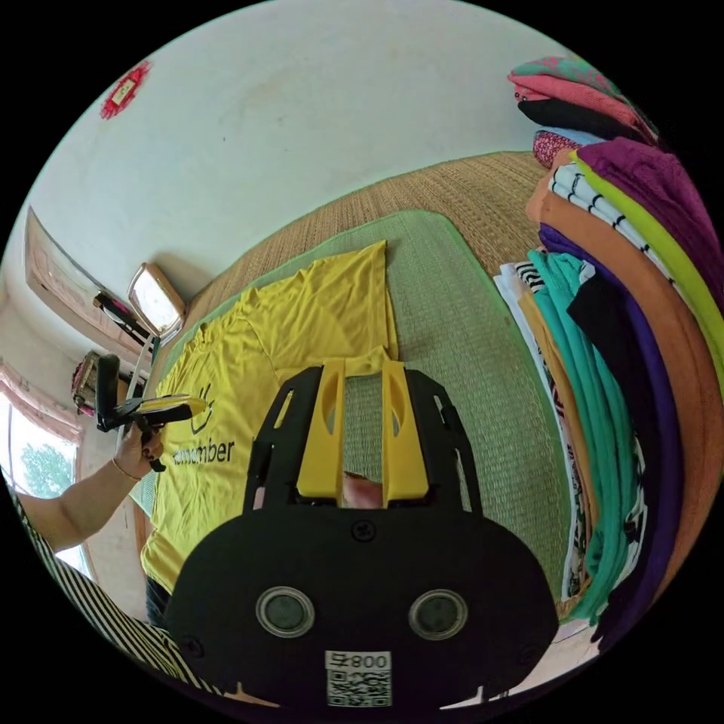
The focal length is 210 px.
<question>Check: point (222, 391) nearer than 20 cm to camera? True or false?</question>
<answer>false</answer>
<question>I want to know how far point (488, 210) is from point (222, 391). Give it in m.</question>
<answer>about 0.580 m</answer>
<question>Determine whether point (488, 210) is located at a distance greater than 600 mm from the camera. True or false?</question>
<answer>false</answer>
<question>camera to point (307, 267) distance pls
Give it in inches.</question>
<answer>about 15.4 in</answer>
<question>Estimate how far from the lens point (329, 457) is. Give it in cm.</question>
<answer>about 6.8 cm</answer>
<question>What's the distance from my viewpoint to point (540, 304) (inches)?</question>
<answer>about 5.0 in</answer>
